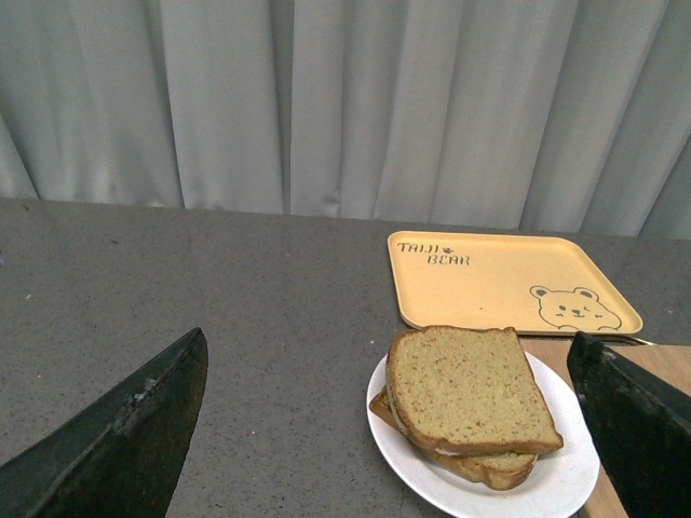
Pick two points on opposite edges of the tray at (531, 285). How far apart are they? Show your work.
Physical size ≈ 30.9 cm
Edges: (395, 279), (616, 289)
Size in pixels = sqrt((616 - 395)^2 + (289 - 279)^2) = 221 px
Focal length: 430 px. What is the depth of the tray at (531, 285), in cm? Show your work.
Distance from the camera = focal length * physical size / size in pixels = 430 * 30.9 / 221 = 60.1 cm
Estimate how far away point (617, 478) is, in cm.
8.4
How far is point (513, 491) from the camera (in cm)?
34.6
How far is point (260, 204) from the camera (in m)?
0.743
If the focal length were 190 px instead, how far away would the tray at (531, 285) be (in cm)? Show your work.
Distance from the camera = focal length * physical size / size in pixels = 190 * 30.9 / 221 = 26.6 cm
